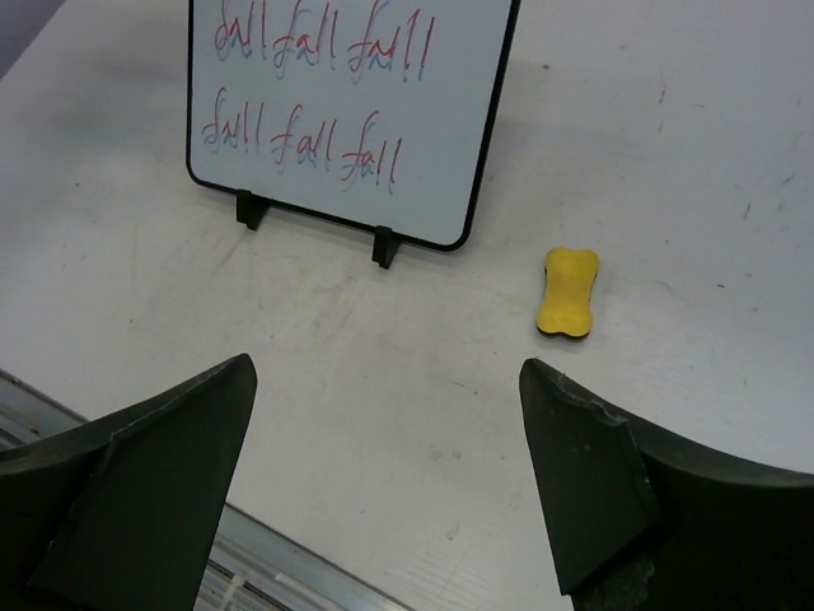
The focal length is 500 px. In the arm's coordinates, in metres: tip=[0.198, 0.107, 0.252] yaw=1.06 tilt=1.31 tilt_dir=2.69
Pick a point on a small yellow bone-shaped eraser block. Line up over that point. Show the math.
Small yellow bone-shaped eraser block: at (564, 315)
Where the gripper would land: (471, 465)
Error right in the image ≈ 0.076 m
Error up in the image ≈ 0.104 m
Image right, in the arm's axes = (cos(yaw), sin(yaw)) = (cos(1.06), sin(1.06)) = (0.489, 0.872)
Image up, in the arm's axes = (-sin(yaw), cos(yaw)) = (-0.872, 0.489)
Move = error right × image right + error up × image up = 0.076 × (0.489, 0.872) + 0.104 × (-0.872, 0.489) = (-0.054, 0.117) m
New position = tip + move = (0.198, 0.107) + (-0.054, 0.117) = (0.144, 0.224) m
Distance to move = √((-0.054)² + 0.117²) = 0.129 m
Lined up to begin with (within 0.02 m)? 0.129 ≥ 0.02, so no
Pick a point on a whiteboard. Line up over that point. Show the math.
Whiteboard: at (346, 111)
Where the gripper would land: (471, 465)
Error right in the image ≈ -0.080 m
Error up in the image ≈ 0.272 m
Image right, in the arm's axes = (cos(yaw), sin(yaw)) = (cos(1.06), sin(1.06)) = (0.489, 0.872)
Image up, in the arm's axes = (-sin(yaw), cos(yaw)) = (-0.872, 0.489)
Move = error right × image right + error up × image up = -0.080 × (0.489, 0.872) + 0.272 × (-0.872, 0.489) = (-0.276, 0.063) m
New position = tip + move = (0.198, 0.107) + (-0.276, 0.063) = (-0.078, 0.170) m
Distance to move = √((-0.276)² + 0.063²) = 0.283 m
Lined up to begin with (within 0.02 m)? 0.283 ≥ 0.02, so no
